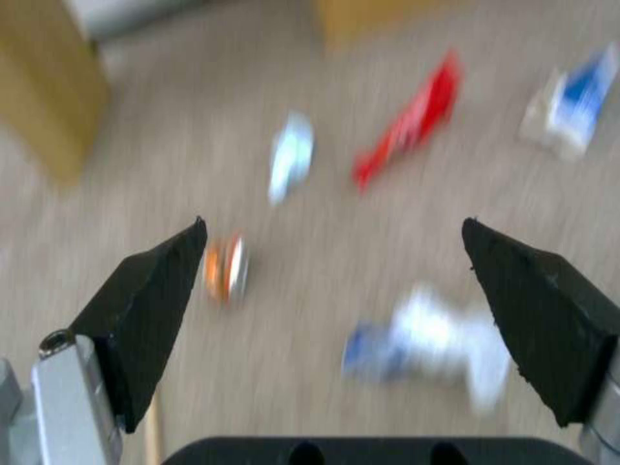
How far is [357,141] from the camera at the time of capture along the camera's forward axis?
546 millimetres

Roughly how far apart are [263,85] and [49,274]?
492mm

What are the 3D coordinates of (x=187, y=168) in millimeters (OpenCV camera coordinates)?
(-244, -94, 611)

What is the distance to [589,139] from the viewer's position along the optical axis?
45.0cm

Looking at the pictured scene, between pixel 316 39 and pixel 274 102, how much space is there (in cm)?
17.3

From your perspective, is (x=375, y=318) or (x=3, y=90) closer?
(x=375, y=318)

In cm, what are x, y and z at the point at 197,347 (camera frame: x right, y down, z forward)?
(-16.2, 12.2, 44.0)

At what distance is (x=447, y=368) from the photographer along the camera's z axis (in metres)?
0.361

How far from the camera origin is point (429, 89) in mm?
505

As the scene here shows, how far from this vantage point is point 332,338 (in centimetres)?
40.6

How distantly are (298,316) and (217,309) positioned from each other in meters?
0.124

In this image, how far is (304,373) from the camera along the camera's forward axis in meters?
0.394

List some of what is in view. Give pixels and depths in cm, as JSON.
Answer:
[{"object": "tissue", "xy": [445, 348], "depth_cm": 35.6}]

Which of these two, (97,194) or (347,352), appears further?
(97,194)

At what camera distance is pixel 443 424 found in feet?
1.111

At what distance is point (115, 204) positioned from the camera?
1.999 feet

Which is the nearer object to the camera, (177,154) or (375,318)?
(375,318)

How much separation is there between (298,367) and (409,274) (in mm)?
174
